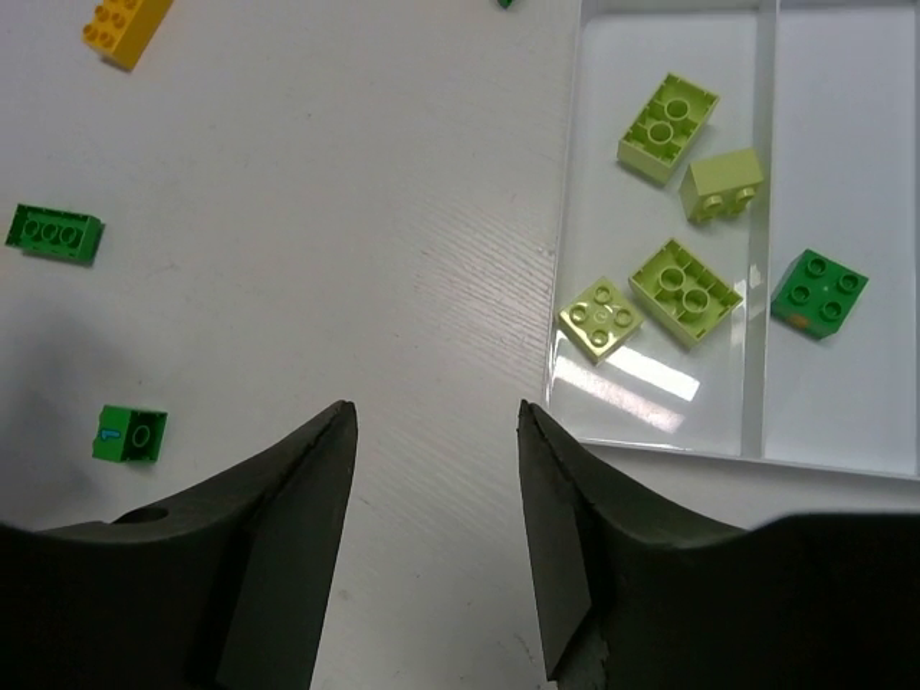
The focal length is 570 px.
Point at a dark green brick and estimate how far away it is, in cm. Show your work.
Pixel: (52, 233)
Endpoints: (49, 257), (59, 212)
Apparent size = sqrt((59 - 49)^2 + (257 - 212)^2) = 46 px
Actual size ≈ 3.3 cm
Depth = focal length * actual size / apparent size = 570 * 3.3 / 46 = 40.9 cm
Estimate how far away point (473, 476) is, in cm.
31.1
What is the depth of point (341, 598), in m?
0.31
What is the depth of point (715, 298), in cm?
29.1
